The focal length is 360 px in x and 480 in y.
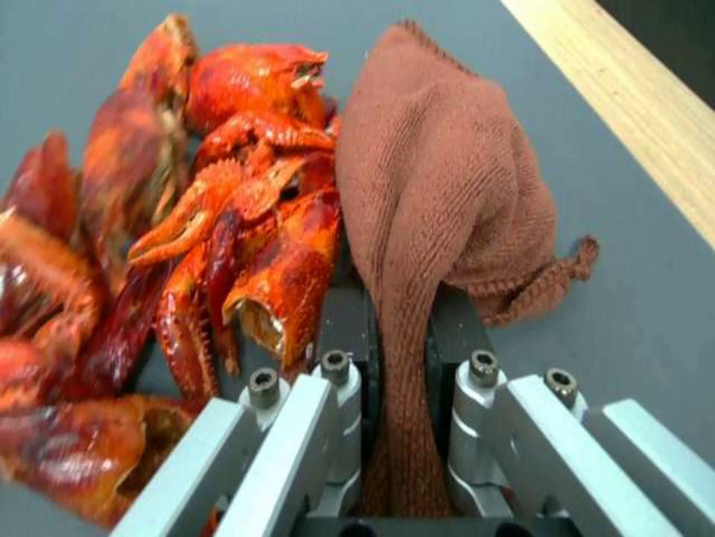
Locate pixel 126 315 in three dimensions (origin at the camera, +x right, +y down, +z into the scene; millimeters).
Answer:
(-77, 10, 118)

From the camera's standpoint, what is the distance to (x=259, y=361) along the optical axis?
5.15 inches

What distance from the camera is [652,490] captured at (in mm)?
65

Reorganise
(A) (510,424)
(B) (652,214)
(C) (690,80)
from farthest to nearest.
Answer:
(C) (690,80)
(B) (652,214)
(A) (510,424)

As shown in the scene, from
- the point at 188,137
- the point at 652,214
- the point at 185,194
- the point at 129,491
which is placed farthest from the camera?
the point at 652,214

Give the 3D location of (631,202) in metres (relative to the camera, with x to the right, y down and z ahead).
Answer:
(0.146, -0.029, 0.197)

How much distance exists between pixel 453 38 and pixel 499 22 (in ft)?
0.17

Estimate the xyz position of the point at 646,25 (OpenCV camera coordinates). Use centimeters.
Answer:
(23.4, -15.4, 29.9)

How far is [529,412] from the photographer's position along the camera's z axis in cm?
7.1

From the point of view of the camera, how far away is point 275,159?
0.437ft

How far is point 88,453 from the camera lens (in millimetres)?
96

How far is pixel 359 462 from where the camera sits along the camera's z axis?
94 mm

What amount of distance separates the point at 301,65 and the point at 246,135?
0.03m

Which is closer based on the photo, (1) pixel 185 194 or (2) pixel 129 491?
(2) pixel 129 491

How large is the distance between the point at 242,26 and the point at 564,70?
210mm

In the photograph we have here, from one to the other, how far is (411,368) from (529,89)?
0.19 m

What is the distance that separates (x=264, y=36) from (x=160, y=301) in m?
0.13

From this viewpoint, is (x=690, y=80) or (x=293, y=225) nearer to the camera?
(x=293, y=225)

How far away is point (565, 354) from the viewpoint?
14.4 centimetres

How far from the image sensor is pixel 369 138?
123mm

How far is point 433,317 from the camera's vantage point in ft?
0.35

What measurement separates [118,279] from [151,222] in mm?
18

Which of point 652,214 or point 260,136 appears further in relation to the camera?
point 652,214
